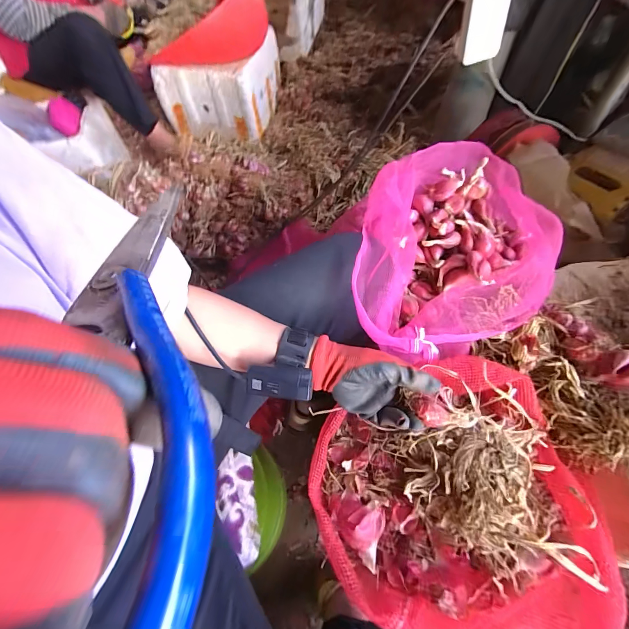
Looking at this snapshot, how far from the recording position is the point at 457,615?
0.335 meters

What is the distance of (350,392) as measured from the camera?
36.7 centimetres

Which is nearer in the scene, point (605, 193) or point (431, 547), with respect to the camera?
point (431, 547)

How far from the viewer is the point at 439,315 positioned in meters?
0.499

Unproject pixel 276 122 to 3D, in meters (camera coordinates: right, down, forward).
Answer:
(-0.188, -0.941, 1.522)

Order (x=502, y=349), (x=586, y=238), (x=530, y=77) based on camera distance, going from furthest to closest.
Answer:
(x=530, y=77) > (x=586, y=238) > (x=502, y=349)

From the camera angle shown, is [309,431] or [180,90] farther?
[180,90]

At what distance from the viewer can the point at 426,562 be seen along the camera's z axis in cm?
36.9

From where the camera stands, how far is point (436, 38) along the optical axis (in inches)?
64.02

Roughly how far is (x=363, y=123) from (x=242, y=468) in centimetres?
155.3

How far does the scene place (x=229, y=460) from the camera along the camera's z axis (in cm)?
46.1

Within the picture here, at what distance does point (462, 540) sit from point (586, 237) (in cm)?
87.1

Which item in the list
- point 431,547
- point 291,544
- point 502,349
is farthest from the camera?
point 291,544

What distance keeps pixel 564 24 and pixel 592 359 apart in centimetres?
104.5

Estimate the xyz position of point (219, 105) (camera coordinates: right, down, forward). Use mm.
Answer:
(-398, -875, 1298)

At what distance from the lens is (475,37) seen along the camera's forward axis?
0.645 metres

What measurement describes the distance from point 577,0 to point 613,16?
0.138 m

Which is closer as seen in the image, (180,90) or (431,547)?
(431,547)

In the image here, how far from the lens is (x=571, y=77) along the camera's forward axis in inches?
37.70

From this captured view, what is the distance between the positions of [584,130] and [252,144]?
41.80 inches

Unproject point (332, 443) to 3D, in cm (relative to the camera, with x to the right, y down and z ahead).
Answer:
(2.6, 18.1, 43.6)

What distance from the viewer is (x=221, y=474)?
446mm

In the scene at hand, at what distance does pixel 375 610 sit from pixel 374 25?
8.025 feet
